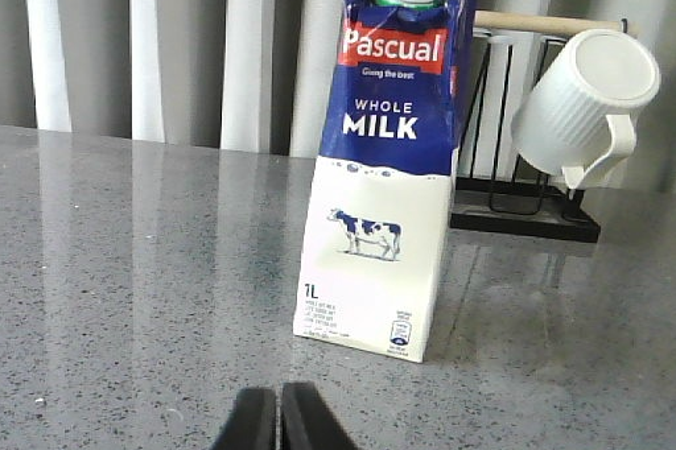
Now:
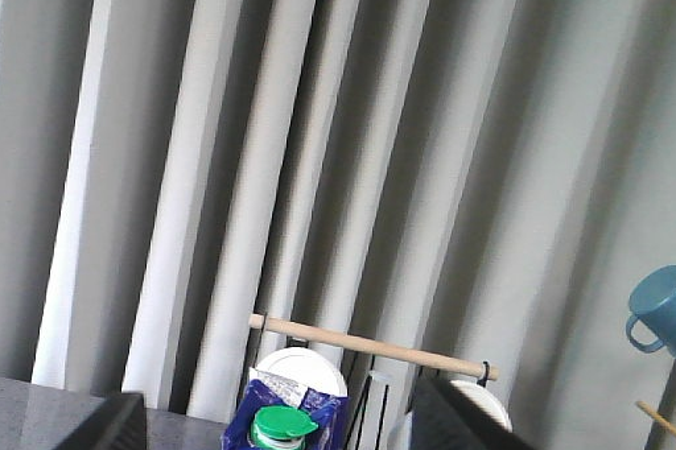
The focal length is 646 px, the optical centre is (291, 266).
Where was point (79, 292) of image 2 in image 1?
[163, 32]
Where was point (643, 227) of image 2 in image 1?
out of view
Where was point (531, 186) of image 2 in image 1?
out of view
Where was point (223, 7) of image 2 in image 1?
out of view
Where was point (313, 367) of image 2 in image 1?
hidden
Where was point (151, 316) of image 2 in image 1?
[239, 51]
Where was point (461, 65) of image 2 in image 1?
out of view
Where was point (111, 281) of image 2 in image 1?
[193, 20]
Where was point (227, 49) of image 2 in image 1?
out of view
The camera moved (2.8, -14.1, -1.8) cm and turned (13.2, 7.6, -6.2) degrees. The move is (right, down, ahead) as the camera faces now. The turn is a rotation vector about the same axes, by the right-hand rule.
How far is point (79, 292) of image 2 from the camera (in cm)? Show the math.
Same point in image 1: (163, 32)
Lens distortion: small
Corrected for the turn = (163, 32) rotated by (-13.2, -7.6, 6.2) degrees = (99, 169)
Parallax in y = 169 - 292 = -123 px
Pixels from centre = 169 - 266 = -97 px
Depth = (focal length * move down - pixels from centre * move ahead) / parallax = (646 * (-14.1) - (-97) * (-1.8)) / (-123) = (-9108.6 - 174.6) / (-123) = -9283.2 / (-123) = 75.5 cm
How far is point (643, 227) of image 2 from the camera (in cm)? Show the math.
Same point in image 1: out of view, so can't triangulate
Depth by eye: about 72.9 cm
